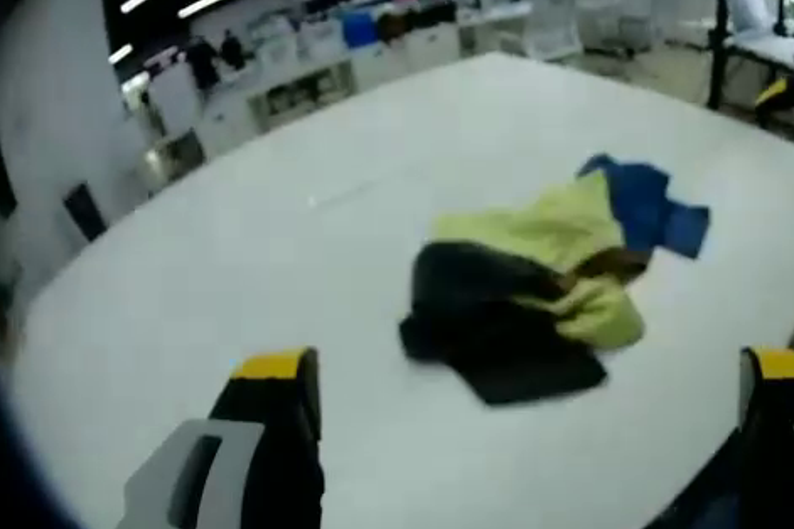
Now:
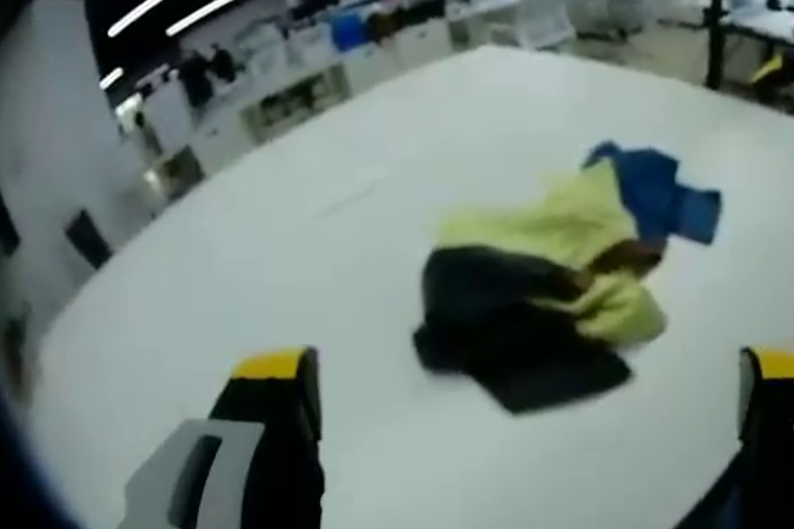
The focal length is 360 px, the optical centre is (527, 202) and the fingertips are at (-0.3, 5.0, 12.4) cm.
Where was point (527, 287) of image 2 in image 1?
[512, 286]
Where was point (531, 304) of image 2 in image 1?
[515, 302]
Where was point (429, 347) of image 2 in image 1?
[414, 338]
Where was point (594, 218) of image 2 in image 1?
[582, 225]
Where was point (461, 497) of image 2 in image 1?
[435, 486]
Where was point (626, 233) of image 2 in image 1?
[612, 241]
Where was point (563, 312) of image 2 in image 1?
[546, 312]
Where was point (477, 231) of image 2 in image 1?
[469, 229]
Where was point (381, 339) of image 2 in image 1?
[369, 329]
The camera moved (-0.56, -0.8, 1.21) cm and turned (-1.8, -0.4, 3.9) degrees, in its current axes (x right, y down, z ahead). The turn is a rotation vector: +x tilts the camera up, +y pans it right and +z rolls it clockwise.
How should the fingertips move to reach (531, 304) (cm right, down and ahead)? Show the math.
In image 1: (515, 302)
Lens distortion: small
Corrected for the turn = (515, 302) rotated by (1.8, 0.4, -3.9) degrees = (524, 290)
Shift in y = 290 - 304 = -14 px
Pixels from centre = 290 - 202 = 88 px
Depth = (focal length * move down - pixels from centre * move ahead) / shift = (360 * (-0.8) - 88 * 1.21) / (-14) = (-288 - 106.48) / (-14) = -394.48 / (-14) = 28.2 cm
Right of the camera ≈ 0.4 cm
Down from the camera ≈ 8.2 cm
From the fingertips = (right, down, depth) - fingertips = (0.4, 8.2, 28.2) - (-0.3, 5.0, 12.4) = (0.7, 3.2, 15.8) cm
Between the fingers? no
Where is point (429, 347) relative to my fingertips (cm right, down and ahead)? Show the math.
In image 1: (414, 338)
Lens distortion: small
Corrected for the turn = (414, 338) rotated by (1.8, 0.4, -3.9) degrees = (427, 332)
Shift in y = 332 - 347 = -15 px
Pixels from centre = 332 - 202 = 130 px
Depth = (focal length * move down - pixels from centre * move ahead) / shift = (360 * (-0.8) - 130 * 1.21) / (-15) = (-288 - 157.3) / (-15) = -445.3 / (-15) = 29.7 cm
Right of the camera ≈ -8.9 cm
Down from the camera ≈ 13.2 cm
From the fingertips = (right, down, depth) - fingertips = (-8.9, 13.2, 29.7) - (-0.3, 5.0, 12.4) = (-8.6, 8.2, 17.3) cm
Between the fingers? no
